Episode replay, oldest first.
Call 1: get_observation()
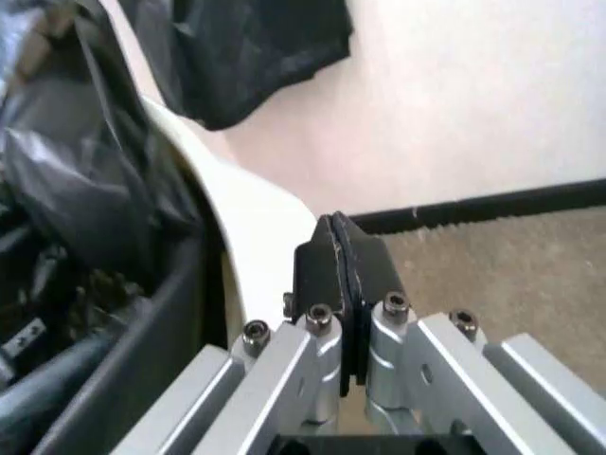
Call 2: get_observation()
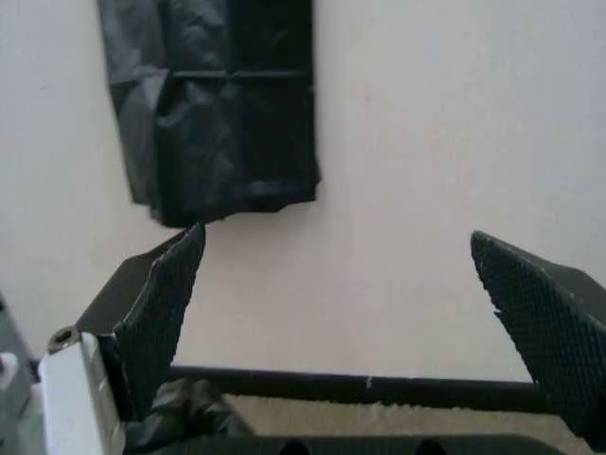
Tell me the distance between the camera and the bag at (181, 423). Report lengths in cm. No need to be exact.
32 centimeters

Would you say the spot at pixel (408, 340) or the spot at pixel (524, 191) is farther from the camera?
the spot at pixel (408, 340)

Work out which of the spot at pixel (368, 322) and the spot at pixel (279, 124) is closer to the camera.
the spot at pixel (279, 124)

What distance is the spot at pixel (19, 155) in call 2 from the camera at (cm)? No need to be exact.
53 centimeters

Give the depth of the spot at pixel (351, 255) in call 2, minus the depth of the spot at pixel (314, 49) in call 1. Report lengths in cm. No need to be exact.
10 centimeters

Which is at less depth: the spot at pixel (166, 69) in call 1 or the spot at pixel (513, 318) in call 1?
the spot at pixel (166, 69) in call 1

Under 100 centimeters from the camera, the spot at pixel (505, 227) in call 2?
yes

